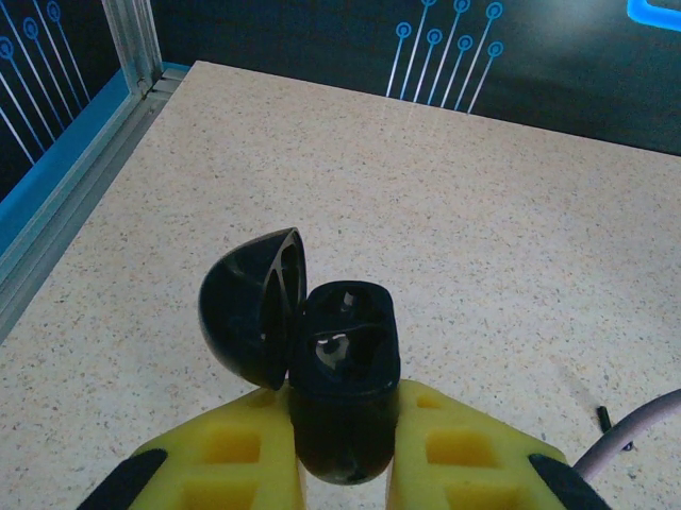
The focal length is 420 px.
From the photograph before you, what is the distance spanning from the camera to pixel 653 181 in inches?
20.26

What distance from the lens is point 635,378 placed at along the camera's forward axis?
1.119 ft

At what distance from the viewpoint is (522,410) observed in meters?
0.311

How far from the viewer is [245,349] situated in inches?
2.72

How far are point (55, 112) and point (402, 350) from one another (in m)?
0.420

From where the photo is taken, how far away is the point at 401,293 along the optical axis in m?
0.360

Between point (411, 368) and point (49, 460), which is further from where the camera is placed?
point (411, 368)

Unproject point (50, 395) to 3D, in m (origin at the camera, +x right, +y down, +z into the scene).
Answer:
(-0.194, 0.095, 0.274)

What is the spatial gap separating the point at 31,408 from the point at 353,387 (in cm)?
29.6

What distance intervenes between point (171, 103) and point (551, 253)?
17.62 inches

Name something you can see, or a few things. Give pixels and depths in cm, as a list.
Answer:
- charging case (347, 351): 8.2 cm
- lid (252, 308): 7.0 cm

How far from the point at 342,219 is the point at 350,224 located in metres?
0.010

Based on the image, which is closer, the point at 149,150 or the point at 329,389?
the point at 329,389

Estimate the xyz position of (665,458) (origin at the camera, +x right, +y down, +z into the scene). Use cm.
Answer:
(24.1, 15.1, 30.4)

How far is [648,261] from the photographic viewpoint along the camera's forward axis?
426 mm

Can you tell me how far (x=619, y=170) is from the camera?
0.518 m

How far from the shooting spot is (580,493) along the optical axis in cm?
5.3

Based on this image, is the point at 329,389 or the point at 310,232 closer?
the point at 329,389
